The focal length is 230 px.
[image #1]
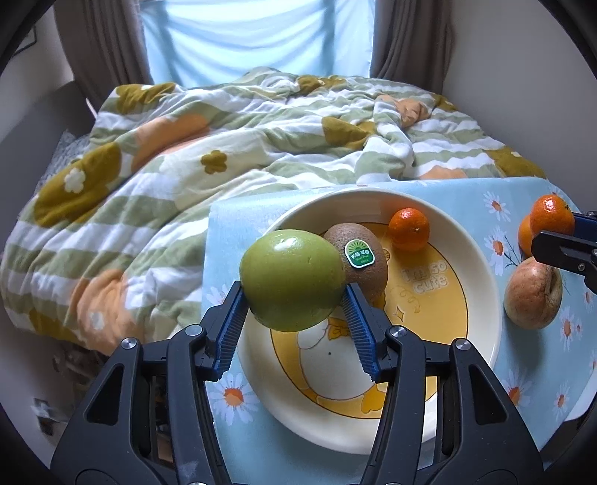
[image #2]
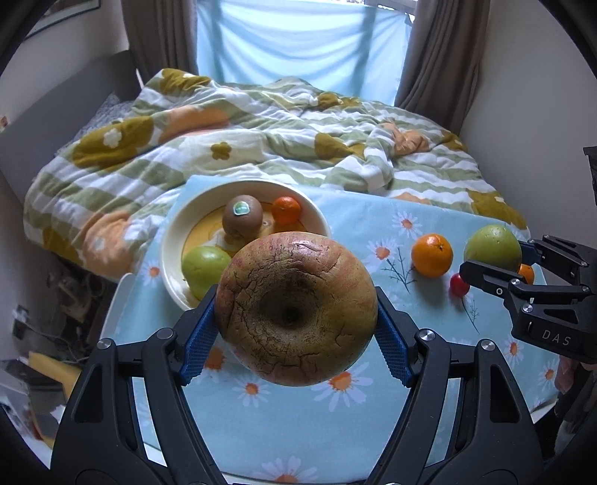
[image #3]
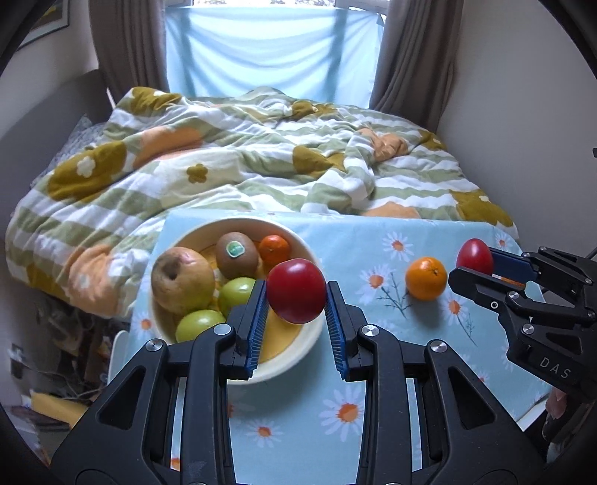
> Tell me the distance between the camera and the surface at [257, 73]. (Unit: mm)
Roughly 1144 mm
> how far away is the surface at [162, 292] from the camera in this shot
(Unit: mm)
Roughly 188 mm
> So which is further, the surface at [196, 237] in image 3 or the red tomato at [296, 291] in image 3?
The surface at [196, 237] in image 3
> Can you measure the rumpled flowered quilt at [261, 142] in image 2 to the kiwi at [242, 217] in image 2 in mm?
Roughly 492 mm
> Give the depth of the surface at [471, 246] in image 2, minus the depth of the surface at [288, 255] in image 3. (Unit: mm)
-135 mm
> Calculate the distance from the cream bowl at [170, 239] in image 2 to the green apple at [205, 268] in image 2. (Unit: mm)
Roughly 85 mm
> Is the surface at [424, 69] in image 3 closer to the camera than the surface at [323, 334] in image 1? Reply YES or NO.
NO
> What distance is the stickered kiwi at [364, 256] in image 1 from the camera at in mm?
Roughly 142 mm
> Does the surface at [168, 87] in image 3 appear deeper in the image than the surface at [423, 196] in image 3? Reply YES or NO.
YES
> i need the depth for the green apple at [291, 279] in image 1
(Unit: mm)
Roughly 91 mm
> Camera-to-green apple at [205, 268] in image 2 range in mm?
Roughly 198 mm
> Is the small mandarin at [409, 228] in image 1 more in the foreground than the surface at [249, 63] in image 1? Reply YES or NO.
YES
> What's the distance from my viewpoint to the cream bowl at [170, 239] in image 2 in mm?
Roughly 246 mm
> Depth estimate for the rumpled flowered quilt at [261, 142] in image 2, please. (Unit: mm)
Roughly 675 mm
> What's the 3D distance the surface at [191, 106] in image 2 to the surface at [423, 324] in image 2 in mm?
Roughly 894 mm
